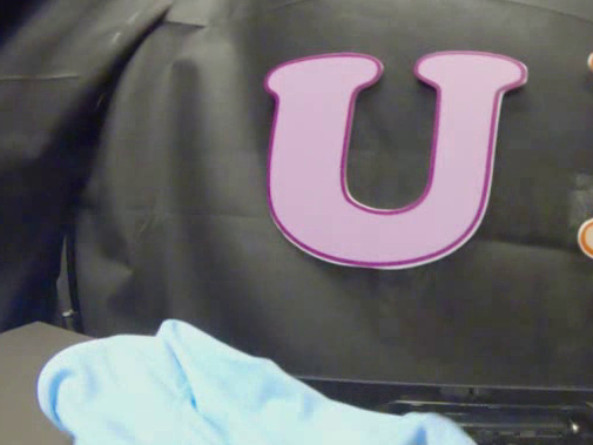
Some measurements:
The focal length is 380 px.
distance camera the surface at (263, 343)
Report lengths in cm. Around 45.0 cm.
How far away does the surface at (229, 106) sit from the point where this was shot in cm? Around 47.9 cm.
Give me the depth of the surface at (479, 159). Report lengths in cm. Around 36.6 cm.
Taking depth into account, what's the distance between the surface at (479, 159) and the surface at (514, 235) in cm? Around 10.1 cm.
